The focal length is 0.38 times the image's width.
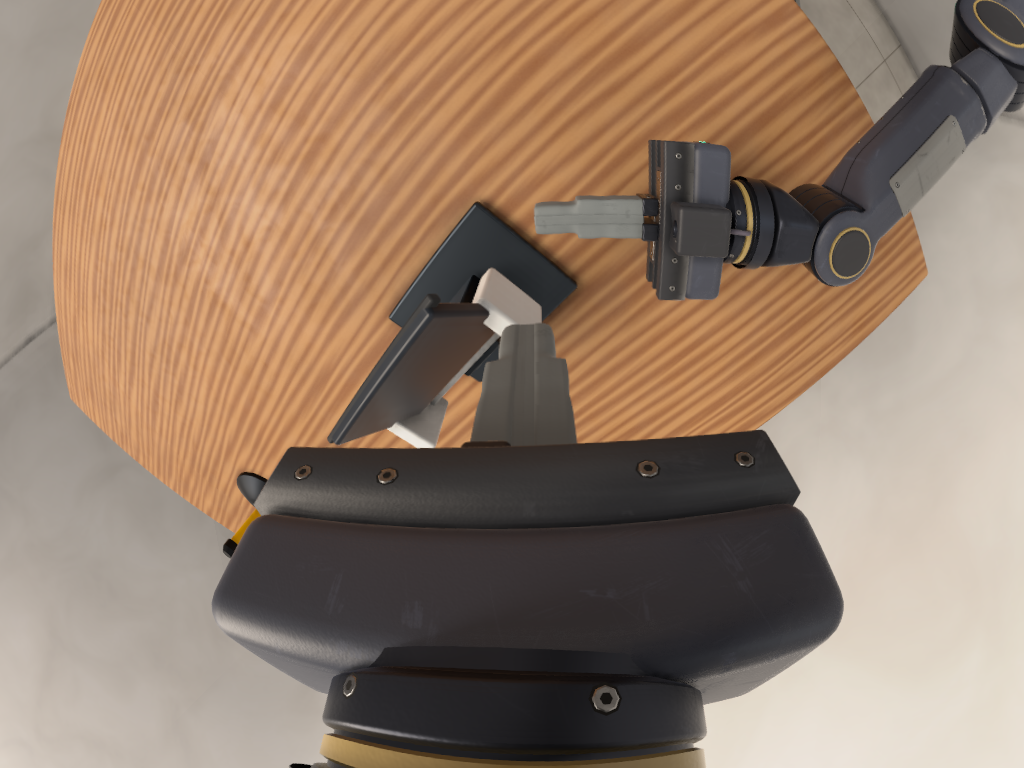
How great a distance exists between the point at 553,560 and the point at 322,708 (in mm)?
2111

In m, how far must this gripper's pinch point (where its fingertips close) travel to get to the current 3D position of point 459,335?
0.080

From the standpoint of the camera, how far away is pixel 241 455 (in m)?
0.592

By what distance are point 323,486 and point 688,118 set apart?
0.388 metres

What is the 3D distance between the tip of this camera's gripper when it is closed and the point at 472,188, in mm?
242

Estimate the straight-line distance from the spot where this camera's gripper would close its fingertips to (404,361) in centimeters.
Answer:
8.3

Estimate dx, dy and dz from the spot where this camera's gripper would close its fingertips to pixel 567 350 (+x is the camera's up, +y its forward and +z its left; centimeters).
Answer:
(2.1, 26.8, -5.4)

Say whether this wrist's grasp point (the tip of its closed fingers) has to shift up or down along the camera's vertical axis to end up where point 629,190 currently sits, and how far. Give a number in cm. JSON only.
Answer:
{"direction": "up", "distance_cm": 16.4}

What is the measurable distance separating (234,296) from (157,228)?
6.62 inches

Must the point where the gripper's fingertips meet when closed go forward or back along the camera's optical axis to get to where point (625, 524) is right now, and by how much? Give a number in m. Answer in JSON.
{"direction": "back", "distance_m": 0.102}

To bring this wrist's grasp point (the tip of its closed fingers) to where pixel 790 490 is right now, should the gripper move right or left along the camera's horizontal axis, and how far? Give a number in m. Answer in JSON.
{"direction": "right", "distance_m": 0.045}

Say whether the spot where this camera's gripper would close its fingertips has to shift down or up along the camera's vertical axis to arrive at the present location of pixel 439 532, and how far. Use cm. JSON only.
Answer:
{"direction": "down", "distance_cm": 4.1}

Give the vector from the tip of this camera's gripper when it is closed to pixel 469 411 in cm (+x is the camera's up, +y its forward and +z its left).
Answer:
(-5.1, 32.8, 6.0)

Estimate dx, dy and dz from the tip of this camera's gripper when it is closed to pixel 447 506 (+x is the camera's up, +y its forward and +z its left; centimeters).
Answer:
(-3.8, -9.6, 1.8)

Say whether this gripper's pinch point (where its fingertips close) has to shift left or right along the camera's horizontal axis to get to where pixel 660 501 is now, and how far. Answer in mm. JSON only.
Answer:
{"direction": "right", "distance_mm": 19}

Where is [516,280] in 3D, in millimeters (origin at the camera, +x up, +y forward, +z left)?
(101, 375, -4)

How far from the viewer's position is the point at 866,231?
0.186 m

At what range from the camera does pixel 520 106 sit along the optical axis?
28.6 cm

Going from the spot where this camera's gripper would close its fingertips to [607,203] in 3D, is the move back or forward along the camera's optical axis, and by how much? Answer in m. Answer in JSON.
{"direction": "forward", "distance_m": 0.074}

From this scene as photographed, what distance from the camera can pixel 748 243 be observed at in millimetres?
219
